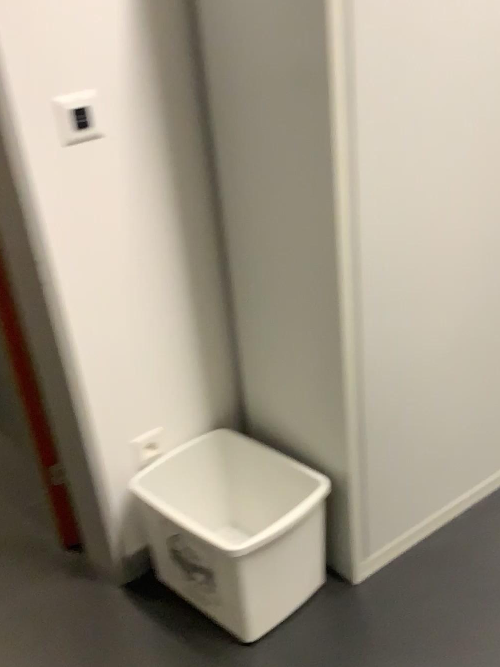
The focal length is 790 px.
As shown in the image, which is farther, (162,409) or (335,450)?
(162,409)

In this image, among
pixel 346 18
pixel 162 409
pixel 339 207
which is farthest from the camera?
pixel 162 409

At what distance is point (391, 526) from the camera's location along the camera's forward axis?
2.03m

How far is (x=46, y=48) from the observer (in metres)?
1.56

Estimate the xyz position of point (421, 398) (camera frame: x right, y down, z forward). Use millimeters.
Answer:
(425, 160, 1942)

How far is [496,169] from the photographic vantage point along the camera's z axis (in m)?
1.83

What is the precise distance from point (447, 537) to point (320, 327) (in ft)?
2.61

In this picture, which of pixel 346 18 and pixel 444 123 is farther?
pixel 444 123

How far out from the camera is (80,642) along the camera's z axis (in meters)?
1.88

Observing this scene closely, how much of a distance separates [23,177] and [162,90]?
38 centimetres

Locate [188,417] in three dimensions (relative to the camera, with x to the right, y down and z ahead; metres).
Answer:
(-0.16, 0.22, 2.08)

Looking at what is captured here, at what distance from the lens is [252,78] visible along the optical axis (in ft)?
5.07

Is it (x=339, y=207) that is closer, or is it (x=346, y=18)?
(x=346, y=18)

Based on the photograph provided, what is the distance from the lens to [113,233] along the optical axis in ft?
5.83

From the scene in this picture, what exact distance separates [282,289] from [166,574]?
751 mm

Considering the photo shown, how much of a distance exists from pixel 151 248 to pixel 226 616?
0.86 metres

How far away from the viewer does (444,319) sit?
189 centimetres

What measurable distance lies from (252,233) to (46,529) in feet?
3.63

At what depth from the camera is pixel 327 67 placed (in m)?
1.43

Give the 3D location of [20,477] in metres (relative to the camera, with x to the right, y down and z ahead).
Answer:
(-0.73, 0.46, 2.53)

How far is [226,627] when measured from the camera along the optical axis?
1.81m

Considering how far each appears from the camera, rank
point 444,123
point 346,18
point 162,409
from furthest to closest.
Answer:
point 162,409
point 444,123
point 346,18

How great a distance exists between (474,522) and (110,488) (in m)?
0.98
